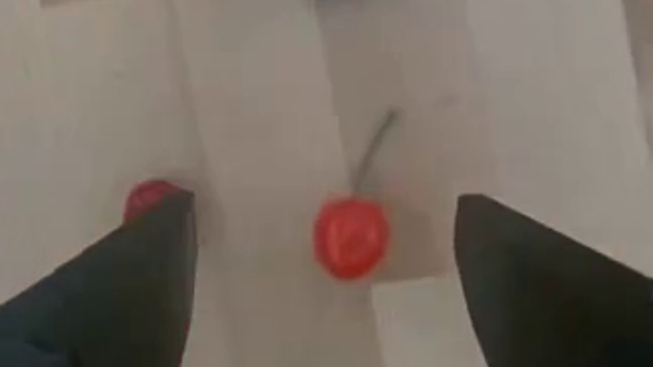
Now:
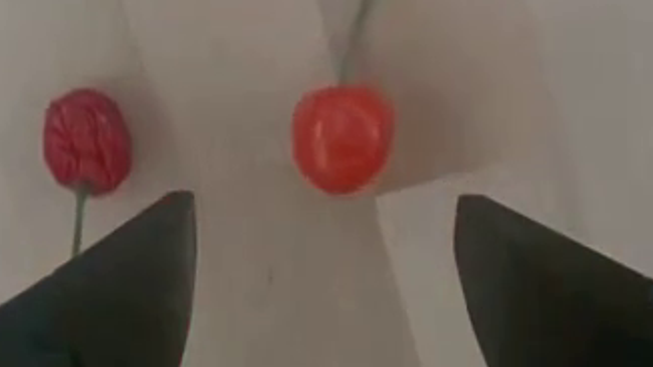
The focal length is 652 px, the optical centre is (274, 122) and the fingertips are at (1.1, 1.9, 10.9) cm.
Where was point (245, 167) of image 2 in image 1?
[275, 252]
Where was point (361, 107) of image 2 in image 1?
[366, 216]
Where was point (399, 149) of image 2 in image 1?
[392, 251]
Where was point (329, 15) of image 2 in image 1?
[348, 149]
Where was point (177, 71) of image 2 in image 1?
[233, 176]
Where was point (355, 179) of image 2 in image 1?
[357, 270]
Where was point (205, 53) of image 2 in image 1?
[254, 164]
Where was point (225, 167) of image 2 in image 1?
[259, 250]
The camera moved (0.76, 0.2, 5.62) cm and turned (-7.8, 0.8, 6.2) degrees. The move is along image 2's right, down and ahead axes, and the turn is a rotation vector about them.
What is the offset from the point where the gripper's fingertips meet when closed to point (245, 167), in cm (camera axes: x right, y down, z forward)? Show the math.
Match in image 1: (275, 252)
Lens distortion: small
Corrected for the turn = (275, 252) rotated by (7.8, -0.8, -6.2) degrees = (275, 161)
Disparity in x = 275 - 245 = 30 px
Pixels from centre = 275 - 274 = 1 px
Depth = (focal length * move right - pixels from centre * move ahead) / disparity = (652 * 0.76 - 1 * 5.62) / 30 = (495.52 - 5.62) / 30 = 489.9 / 30 = 16.3 cm
Right of the camera = (x - centre x) * depth / focal length = (245 - 274) * 16.3 / 652 = -0.7 cm
Down from the camera = (y - centre y) * depth / focal length = (167 - 122) * 16.3 / 652 = 1.1 cm
From the fingertips = (right, down, depth) - fingertips = (-0.7, 1.1, 16.3) - (1.1, 1.9, 10.9) = (-1.8, -0.8, 5.4) cm
Is that point where the fingertips would close? no
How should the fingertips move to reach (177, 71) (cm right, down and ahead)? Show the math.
Match in image 1: (233, 176)
Lens distortion: small
Corrected for the turn = (233, 176) rotated by (7.8, -0.8, -6.2) degrees = (225, 92)
Disparity in x = 225 - 177 = 48 px
Pixels from centre = 225 - 274 = -49 px
Depth = (focal length * move right - pixels from centre * move ahead) / disparity = (652 * 0.76 - (-49) * 5.62) / 48 = (495.52 - (-275.38)) / 48 = 770.9 / 48 = 16.1 cm
Right of the camera = (x - centre x) * depth / focal length = (177 - 274) * 16.1 / 652 = -2.4 cm
Down from the camera = (y - centre y) * depth / focal length = (71 - 122) * 16.1 / 652 = -1.3 cm
From the fingertips = (right, down, depth) - fingertips = (-2.4, -1.3, 16.1) - (1.1, 1.9, 10.9) = (-3.5, -3.2, 5.2) cm
Is that point where the fingertips would close? no
